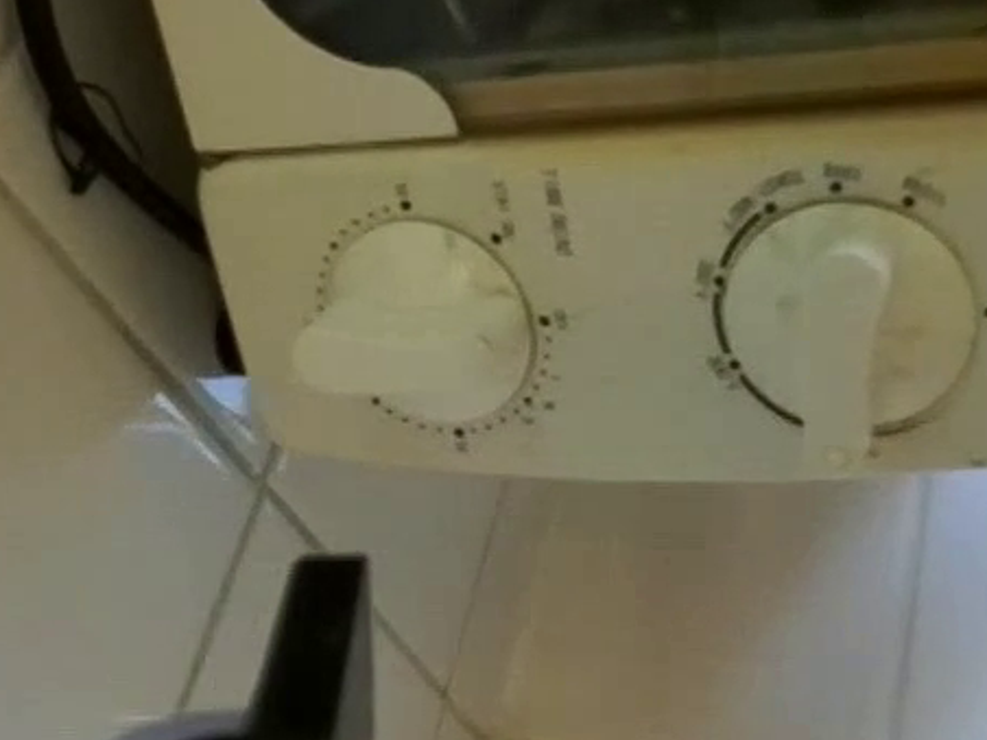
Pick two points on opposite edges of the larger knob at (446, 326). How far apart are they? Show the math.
Actual size ≈ 3.9 cm
Endpoints: (328, 292), (532, 352)
Size in the image = √((532 - 328)² + (352 - 292)²) = 213 px
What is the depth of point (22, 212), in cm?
27.8
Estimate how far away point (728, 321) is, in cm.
25.8
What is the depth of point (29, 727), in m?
0.283
